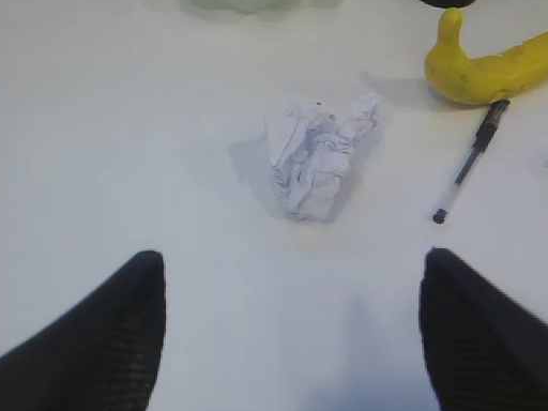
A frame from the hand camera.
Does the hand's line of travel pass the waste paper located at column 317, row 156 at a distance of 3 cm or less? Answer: no
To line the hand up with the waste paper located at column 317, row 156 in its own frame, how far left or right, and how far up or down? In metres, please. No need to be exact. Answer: The gripper should go 0.02 m to the right and 0.07 m down.
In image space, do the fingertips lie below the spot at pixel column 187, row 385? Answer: No.
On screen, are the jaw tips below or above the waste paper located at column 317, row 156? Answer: In the photo, the jaw tips are below the waste paper located at column 317, row 156.
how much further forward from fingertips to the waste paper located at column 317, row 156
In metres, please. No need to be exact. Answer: Close to 0.25 m.
